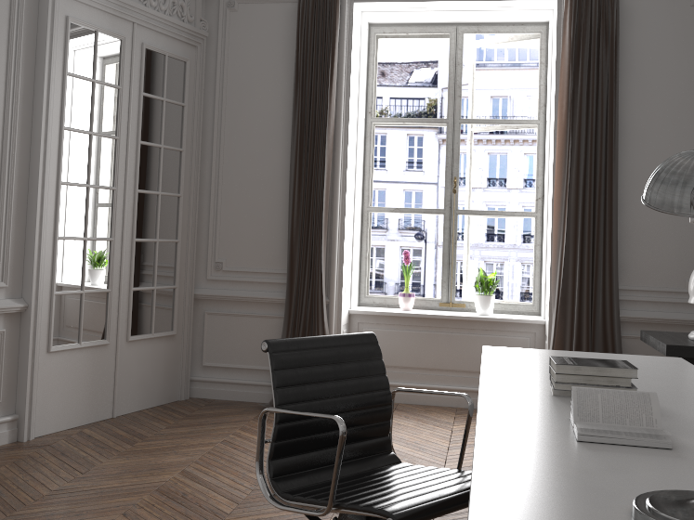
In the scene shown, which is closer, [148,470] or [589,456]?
[589,456]

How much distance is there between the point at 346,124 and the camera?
6.03m

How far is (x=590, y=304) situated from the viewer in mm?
5599

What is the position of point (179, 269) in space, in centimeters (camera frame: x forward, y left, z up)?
(604, 123, -7)

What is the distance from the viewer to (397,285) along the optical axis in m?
9.53

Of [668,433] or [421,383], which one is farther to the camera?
[421,383]

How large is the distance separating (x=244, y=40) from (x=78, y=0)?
1.51 m

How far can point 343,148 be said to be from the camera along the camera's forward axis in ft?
19.8

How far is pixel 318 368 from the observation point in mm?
2565

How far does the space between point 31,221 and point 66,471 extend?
1.45 metres

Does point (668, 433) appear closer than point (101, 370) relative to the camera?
Yes

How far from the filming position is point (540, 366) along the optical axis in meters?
3.36

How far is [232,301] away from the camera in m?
6.22

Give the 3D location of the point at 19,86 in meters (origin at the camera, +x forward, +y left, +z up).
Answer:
(4.64, 1.88, 0.99)

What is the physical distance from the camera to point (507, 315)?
643cm

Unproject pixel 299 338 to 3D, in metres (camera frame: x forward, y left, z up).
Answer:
(2.56, 0.15, -0.24)

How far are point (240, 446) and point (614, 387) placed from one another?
2.76 metres

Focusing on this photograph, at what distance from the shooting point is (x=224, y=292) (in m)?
6.20

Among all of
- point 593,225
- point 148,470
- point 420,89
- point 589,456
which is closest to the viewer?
point 589,456

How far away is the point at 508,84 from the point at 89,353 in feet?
19.5

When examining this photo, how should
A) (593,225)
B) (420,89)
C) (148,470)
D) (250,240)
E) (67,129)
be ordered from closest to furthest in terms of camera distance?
(148,470) → (67,129) → (593,225) → (250,240) → (420,89)

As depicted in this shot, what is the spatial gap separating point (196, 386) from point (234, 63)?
97.0 inches

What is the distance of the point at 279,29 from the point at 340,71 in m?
0.60
